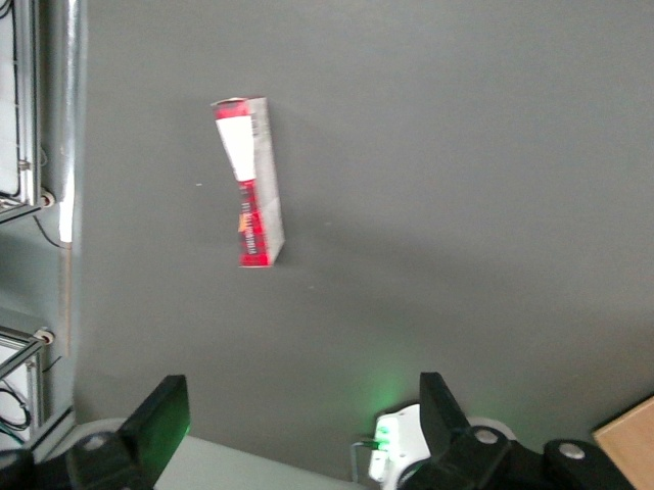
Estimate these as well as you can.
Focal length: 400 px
Q: The spot at pixel [541, 471] vs the spot at pixel [60, 424], which is nearer the lens?
A: the spot at pixel [541, 471]
Q: What distance is the spot at pixel [83, 111] from the camera at in mm?
A: 580 mm
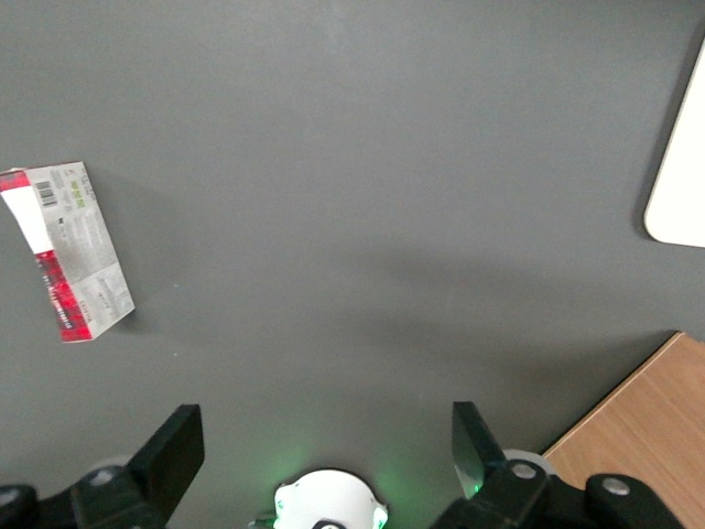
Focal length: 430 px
Q: The spot at pixel [236, 405] vs the spot at pixel [454, 131], which is nearer the lens?
A: the spot at pixel [454, 131]
Q: What distance is the spot at pixel [598, 342] from the camera at in mm?
A: 592 mm
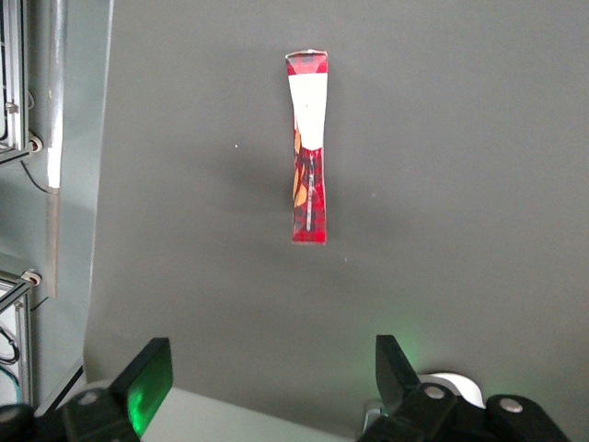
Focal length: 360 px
Q: The spot at pixel [91, 385] vs the spot at pixel [450, 251], which is nearer the lens?
A: the spot at pixel [450, 251]
Q: What distance is the spot at pixel [68, 271] from the camera at in mm?
A: 1617 mm
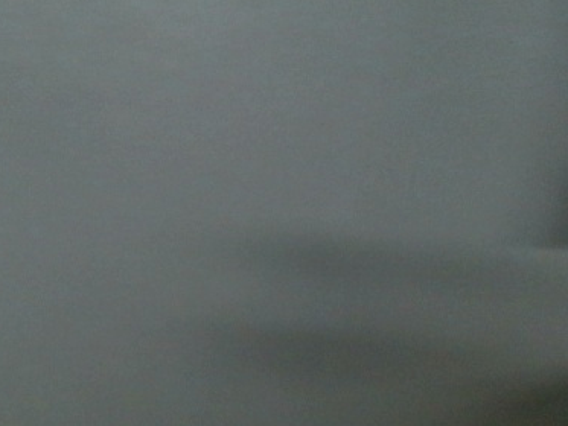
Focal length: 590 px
Q: What distance is the spot at pixel [418, 309] from the camera at in mm?
A: 574 mm
